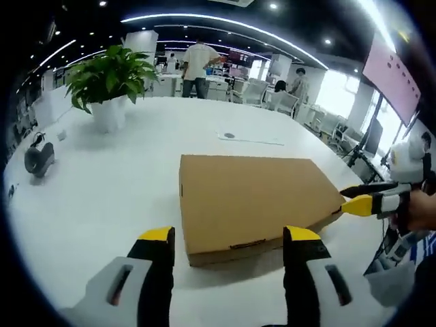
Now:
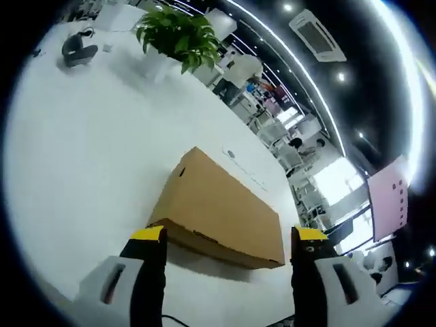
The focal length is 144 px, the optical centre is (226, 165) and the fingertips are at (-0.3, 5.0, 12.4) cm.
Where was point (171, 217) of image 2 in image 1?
[195, 249]
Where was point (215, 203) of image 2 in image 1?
[237, 197]
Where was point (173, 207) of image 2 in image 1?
[192, 235]
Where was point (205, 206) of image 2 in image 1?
[227, 209]
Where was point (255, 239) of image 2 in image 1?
[304, 204]
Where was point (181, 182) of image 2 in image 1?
[186, 203]
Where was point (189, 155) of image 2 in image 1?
[182, 168]
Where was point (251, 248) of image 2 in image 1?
[305, 217]
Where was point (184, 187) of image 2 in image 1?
[192, 205]
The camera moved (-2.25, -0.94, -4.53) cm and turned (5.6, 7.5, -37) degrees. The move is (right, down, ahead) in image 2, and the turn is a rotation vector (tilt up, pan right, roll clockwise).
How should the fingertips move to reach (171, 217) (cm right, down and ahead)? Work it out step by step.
In image 1: (195, 249)
Lens distortion: too large to triangulate
Depth by eye: about 14.8 cm
Right of the camera: about -6.3 cm
Down from the camera: about 5.9 cm
Offset = (right, down, depth) - fingertips = (-6.3, 5.9, 14.8) - (-0.3, 5.0, 12.4) = (-6.0, 0.9, 2.4) cm
Between the fingers? no
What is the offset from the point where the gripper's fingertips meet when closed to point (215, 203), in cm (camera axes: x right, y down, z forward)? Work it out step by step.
In image 1: (237, 197)
Lens distortion: small
Corrected for the turn = (237, 197) rotated by (-5.6, -7.5, 37) degrees = (193, 206)
Parallax in x = 193 - 215 = -22 px
Pixels from centre = 193 - 226 = -33 px
Depth = (focal length * move right - pixels from centre * move ahead) / parallax = (144 * (-2.25) - (-33) * (-4.53)) / (-22) = (-324 - 149.49) / (-22) = -473.49 / (-22) = 21.5 cm
Right of the camera = (x - centre x) * depth / focal length = (215 - 226) * 21.5 / 144 = -1.6 cm
Down from the camera = (y - centre y) * depth / focal length = (203 - 165) * 21.5 / 144 = 5.7 cm
Offset = (right, down, depth) - fingertips = (-1.6, 5.7, 21.5) - (-0.3, 5.0, 12.4) = (-1.3, 0.7, 9.1) cm
Between the fingers? no
